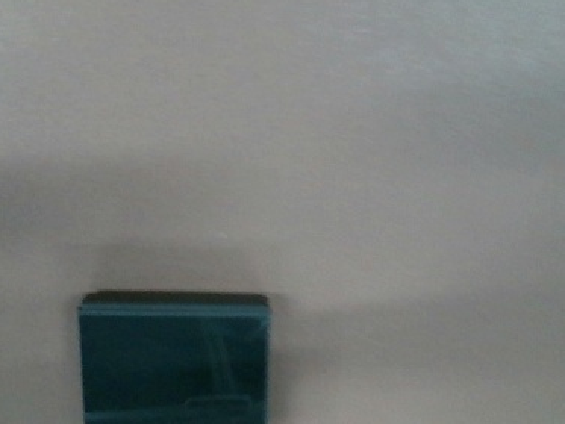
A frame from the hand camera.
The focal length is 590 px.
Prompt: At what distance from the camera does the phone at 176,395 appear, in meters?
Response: 0.212 meters.

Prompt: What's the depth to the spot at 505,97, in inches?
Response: Around 8.5 inches.

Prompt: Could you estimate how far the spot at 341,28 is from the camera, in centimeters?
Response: Looks like 20.8 centimeters.

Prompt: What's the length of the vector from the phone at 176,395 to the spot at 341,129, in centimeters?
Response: It's about 11.5 centimeters.

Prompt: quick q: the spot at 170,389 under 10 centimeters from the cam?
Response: No.

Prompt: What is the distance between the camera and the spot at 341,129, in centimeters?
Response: Depth: 21.5 centimeters.

